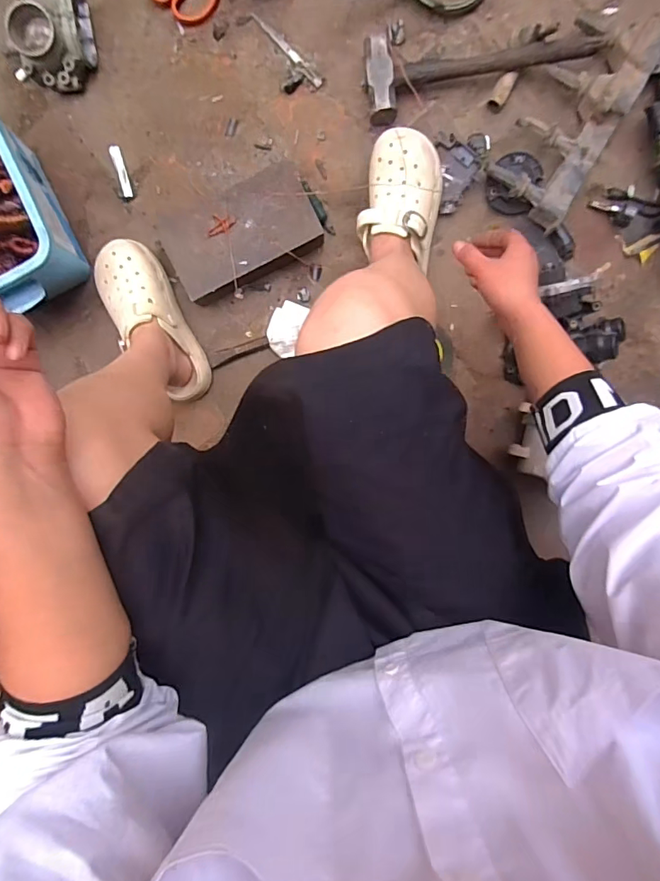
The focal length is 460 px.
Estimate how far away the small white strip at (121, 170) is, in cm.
71.9
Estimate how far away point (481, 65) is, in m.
0.639
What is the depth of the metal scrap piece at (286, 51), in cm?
69.4
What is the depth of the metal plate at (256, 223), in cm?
69.9
